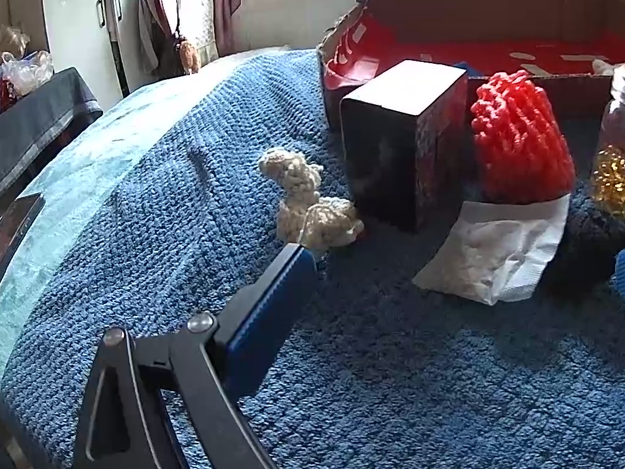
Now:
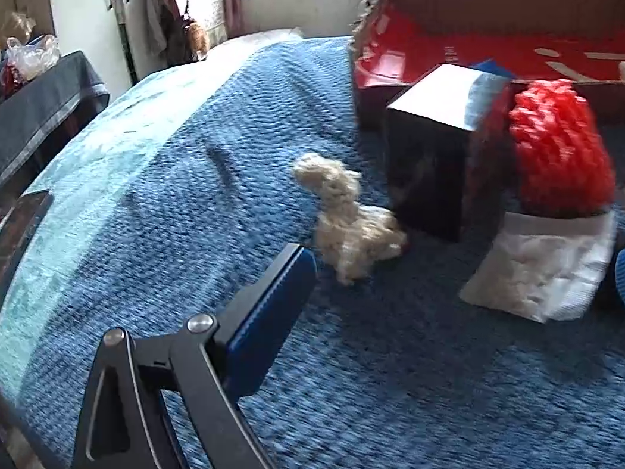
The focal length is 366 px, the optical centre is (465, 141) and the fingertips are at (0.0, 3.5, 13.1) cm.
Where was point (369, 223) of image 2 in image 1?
[324, 208]
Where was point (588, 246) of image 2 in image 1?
[542, 229]
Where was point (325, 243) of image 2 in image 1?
[285, 230]
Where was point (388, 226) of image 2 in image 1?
[346, 213]
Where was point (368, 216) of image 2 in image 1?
[327, 204]
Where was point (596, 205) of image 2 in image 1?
[554, 191]
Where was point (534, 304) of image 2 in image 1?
[485, 287]
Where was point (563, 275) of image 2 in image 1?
[514, 257]
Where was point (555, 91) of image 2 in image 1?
[511, 81]
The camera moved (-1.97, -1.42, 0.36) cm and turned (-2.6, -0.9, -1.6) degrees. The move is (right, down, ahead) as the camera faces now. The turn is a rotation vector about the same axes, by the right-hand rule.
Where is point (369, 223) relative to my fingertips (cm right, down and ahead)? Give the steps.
Same point in image 1: (324, 208)
Lens distortion: too large to triangulate
Depth by eye ~ 15.7 cm
Right of the camera ~ -4.3 cm
Down from the camera ~ 3.6 cm
From the fingertips = (right, down, depth) - fingertips = (-4.3, 3.6, 15.7) - (0.0, 3.5, 13.1) = (-4.3, 0.1, 2.6) cm
Between the fingers? no
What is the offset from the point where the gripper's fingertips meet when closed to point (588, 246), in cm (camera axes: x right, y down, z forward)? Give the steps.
Same point in image 1: (542, 229)
Lens distortion: too large to triangulate
Depth by eye ~ 15.1 cm
Right of the camera ~ 5.5 cm
Down from the camera ~ 4.6 cm
From the fingertips = (right, down, depth) - fingertips = (5.5, 4.6, 15.1) - (0.0, 3.5, 13.1) = (5.5, 1.1, 2.0) cm
Between the fingers? no
